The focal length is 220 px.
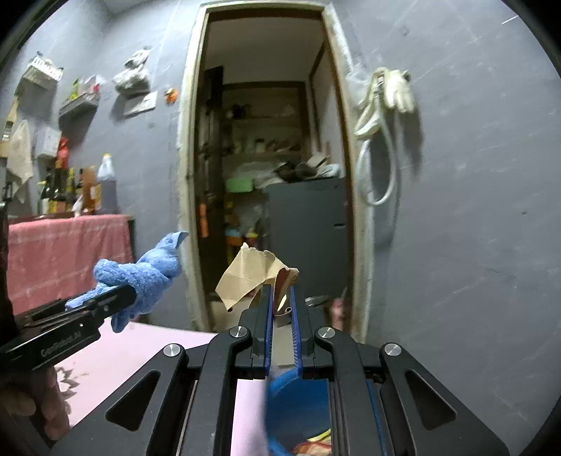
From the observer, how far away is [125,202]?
0.736m

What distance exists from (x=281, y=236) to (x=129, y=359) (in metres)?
0.992

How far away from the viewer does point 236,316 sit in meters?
1.413

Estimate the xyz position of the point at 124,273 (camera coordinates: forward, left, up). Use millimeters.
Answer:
(155, 137, -36)

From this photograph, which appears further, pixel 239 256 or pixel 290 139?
pixel 290 139

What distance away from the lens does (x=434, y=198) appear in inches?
21.60

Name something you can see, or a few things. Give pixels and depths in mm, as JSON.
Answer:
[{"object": "torn brown paper", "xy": [249, 275], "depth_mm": 129}]

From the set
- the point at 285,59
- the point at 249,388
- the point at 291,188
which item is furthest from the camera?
the point at 285,59

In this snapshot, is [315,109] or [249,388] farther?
[315,109]

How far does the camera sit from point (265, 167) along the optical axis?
202.3 centimetres

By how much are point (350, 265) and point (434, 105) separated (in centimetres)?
76.6

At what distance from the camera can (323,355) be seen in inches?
2.62

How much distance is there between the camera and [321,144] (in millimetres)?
1799

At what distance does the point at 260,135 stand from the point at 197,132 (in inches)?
51.75

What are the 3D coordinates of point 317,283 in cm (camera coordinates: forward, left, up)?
(124.1, -23.1, -29.4)

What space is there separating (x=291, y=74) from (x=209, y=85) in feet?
2.880

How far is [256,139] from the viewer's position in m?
2.032

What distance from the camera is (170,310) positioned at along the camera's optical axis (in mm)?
805
